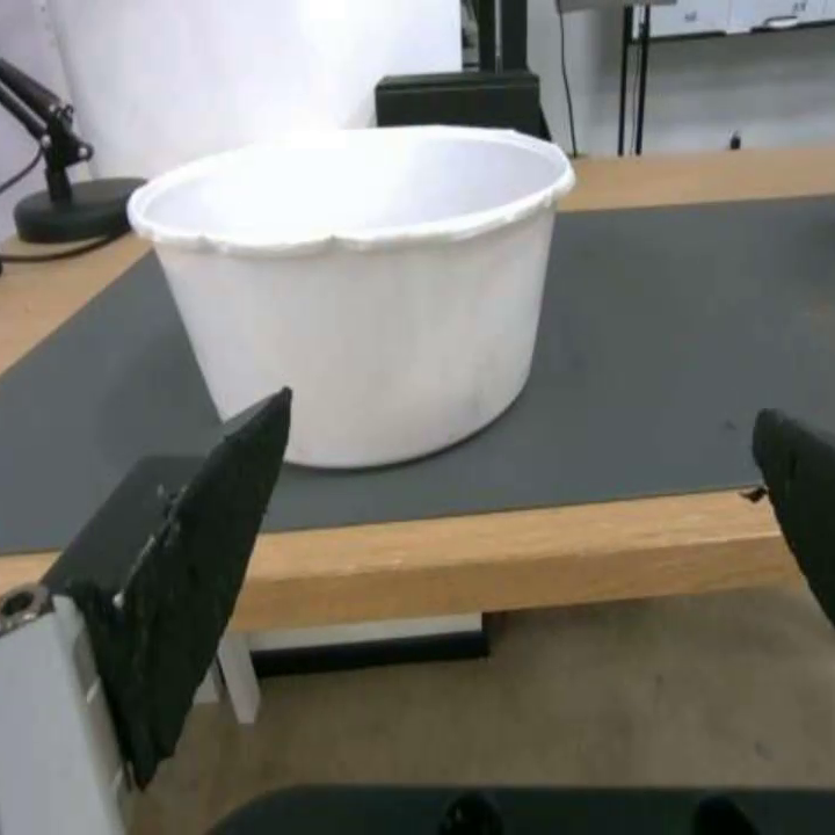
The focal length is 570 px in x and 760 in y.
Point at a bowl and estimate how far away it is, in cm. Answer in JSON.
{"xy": [360, 289], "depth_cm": 22.5}
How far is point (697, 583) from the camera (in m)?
0.245
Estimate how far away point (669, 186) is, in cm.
65.6
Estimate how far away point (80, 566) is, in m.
0.075
